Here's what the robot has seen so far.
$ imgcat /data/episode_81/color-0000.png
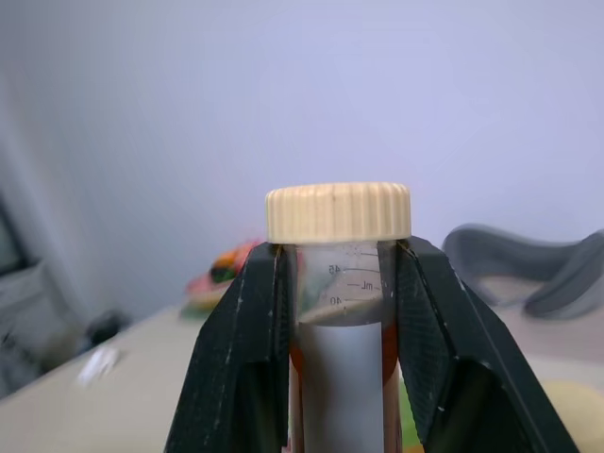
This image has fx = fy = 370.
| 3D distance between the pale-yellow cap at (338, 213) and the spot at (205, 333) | 3.5 centimeters |
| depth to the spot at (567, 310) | 37.2 centimeters |
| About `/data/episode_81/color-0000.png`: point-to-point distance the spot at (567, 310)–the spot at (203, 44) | 76.3 centimeters |
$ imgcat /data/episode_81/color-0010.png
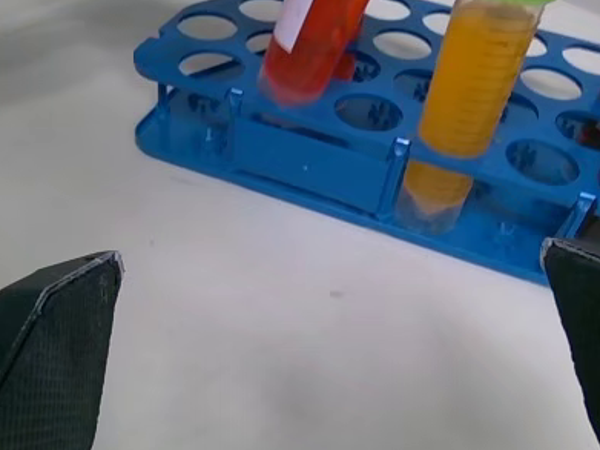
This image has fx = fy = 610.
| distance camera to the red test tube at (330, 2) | 20.5 centimeters |
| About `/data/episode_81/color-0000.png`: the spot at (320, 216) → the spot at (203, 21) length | 81.2 centimeters |
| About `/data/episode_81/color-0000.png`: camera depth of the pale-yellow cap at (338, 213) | 7.7 centimeters |
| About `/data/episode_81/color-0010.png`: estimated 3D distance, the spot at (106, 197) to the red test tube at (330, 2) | 11.7 centimeters |
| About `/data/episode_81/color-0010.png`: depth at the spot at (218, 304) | 21.4 centimeters |
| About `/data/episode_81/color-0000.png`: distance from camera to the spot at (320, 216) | 7.8 centimeters |
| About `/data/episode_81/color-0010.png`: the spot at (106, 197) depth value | 24.6 centimeters |
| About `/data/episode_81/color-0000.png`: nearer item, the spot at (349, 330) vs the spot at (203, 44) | The spot at (349, 330) |
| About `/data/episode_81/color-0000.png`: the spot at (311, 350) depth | 8.1 centimeters |
